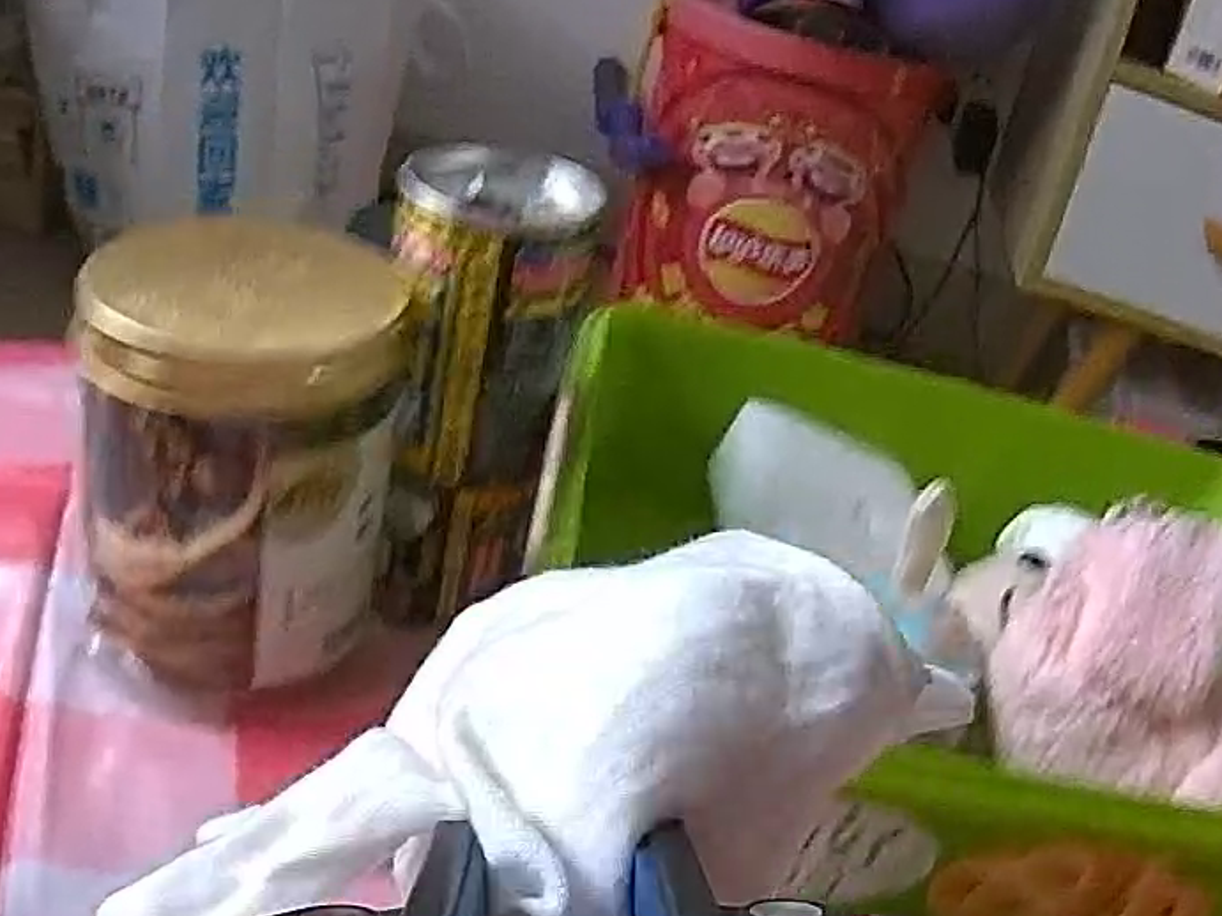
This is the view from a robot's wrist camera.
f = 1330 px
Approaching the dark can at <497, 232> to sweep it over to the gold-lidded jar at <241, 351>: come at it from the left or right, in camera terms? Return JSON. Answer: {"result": "right"}
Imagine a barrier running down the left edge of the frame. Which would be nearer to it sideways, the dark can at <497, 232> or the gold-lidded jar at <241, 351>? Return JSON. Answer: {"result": "the gold-lidded jar"}
